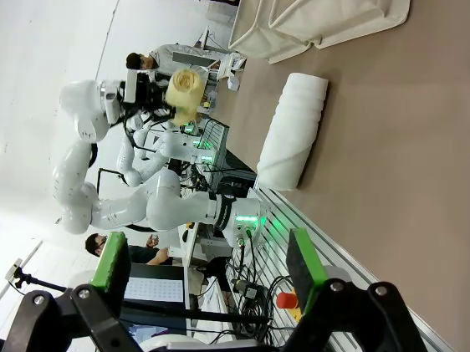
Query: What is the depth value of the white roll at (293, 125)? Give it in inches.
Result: About 20.0 inches.
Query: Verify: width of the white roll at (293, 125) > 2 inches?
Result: yep
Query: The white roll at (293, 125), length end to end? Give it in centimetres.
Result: Approximately 20.9 centimetres.
